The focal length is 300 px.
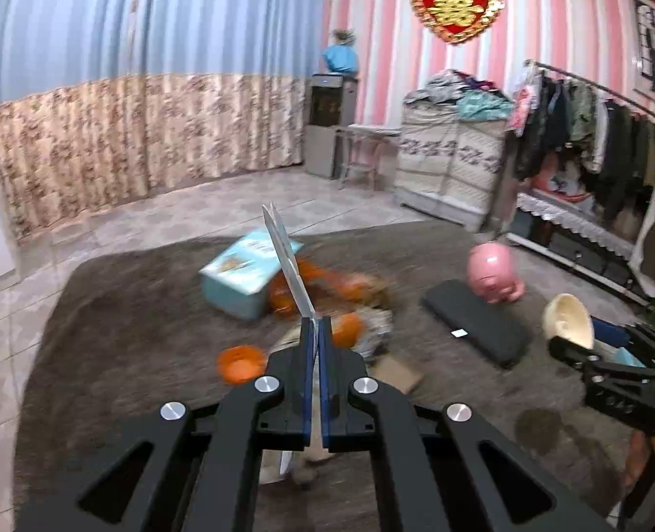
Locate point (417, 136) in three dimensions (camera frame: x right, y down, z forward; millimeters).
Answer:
(658, -929, 1957)

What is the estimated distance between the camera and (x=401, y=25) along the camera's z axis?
199.4 cm

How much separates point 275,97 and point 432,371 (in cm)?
276.1

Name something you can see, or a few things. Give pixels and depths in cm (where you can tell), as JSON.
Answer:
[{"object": "black flat case", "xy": [475, 323], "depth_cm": 33.4}, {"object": "lid", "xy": [567, 321], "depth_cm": 18.6}, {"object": "light blue box", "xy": [243, 279], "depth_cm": 30.9}, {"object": "scissors", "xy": [289, 265]}]

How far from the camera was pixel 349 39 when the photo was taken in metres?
2.297

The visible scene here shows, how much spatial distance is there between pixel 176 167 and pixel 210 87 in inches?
27.75

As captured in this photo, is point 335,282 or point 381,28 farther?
point 381,28

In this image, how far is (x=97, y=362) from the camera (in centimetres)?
22.3

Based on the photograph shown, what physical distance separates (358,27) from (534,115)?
1.909 meters

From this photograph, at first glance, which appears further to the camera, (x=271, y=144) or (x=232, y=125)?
(x=271, y=144)

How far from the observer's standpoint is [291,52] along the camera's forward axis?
227.1cm

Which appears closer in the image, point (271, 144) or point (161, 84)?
point (161, 84)

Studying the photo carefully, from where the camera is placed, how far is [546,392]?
252 mm

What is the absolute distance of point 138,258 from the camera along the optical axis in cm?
37.1

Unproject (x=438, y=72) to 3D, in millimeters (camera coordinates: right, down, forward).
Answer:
(960, -1618, 2027)

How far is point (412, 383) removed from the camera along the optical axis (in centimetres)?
26.8

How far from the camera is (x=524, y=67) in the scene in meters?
1.377

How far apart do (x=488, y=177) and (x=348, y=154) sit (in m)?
1.330
